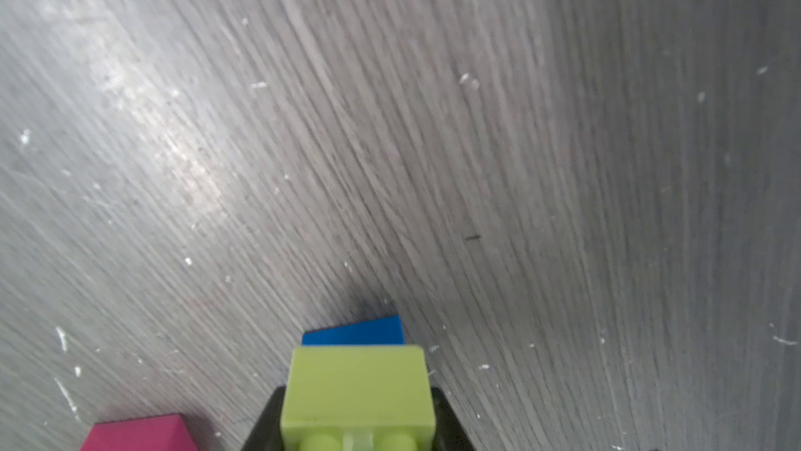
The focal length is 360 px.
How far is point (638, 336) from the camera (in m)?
0.123
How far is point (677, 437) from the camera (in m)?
0.153
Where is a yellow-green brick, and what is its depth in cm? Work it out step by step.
Pixel: (359, 399)
Edge pixels: (282, 432), (434, 432)
Span in the image = 434 - 282 = 152 px
Real span ≈ 3.1 cm
Distance = focal length · real span / span in the image = 360 · 3.1 / 152 = 7.3 cm
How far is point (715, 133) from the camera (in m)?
0.091
